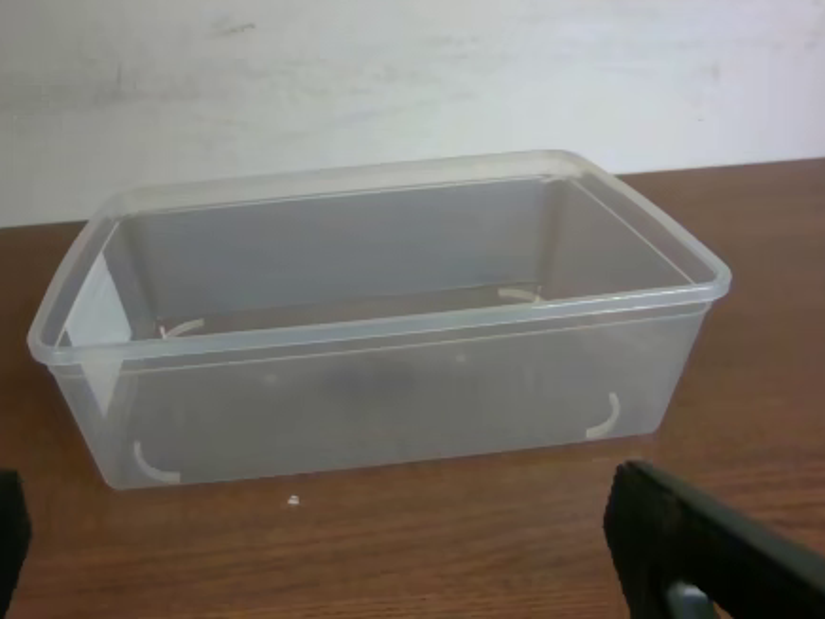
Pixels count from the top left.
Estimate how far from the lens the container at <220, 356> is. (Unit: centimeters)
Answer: It's about 27.0 centimeters away.
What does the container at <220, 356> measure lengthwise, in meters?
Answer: About 0.314 meters, I think.
